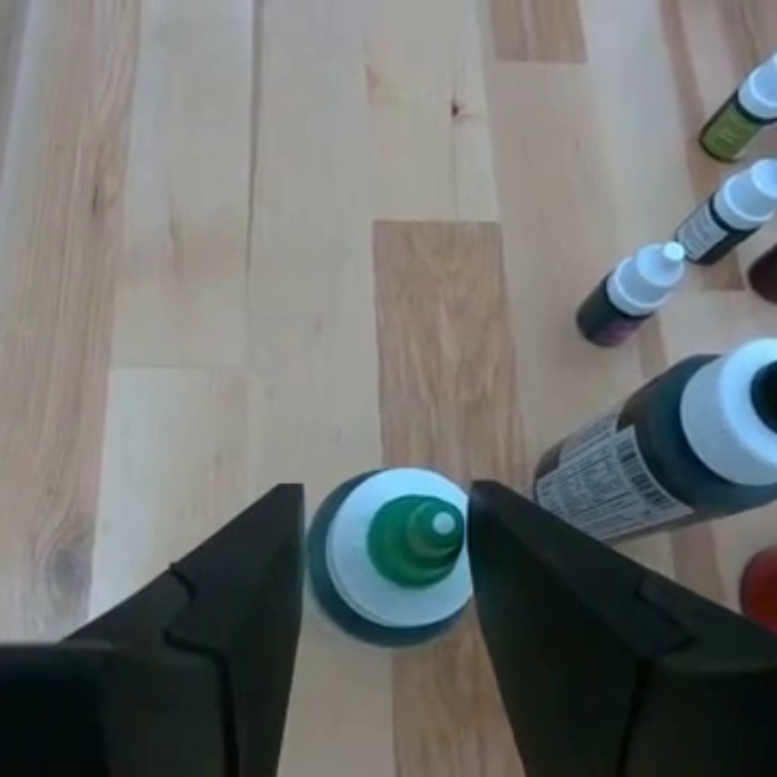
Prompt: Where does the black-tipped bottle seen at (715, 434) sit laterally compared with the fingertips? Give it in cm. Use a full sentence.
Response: Centering the tool tip on the black-tipped bottle seen at (715, 434) calls for a sideways translation of 6.5 cm right.

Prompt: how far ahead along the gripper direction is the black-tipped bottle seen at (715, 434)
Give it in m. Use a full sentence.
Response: Along where the gripper points, the separation between its tips and the black-tipped bottle seen at (715, 434) is 0.028 m.

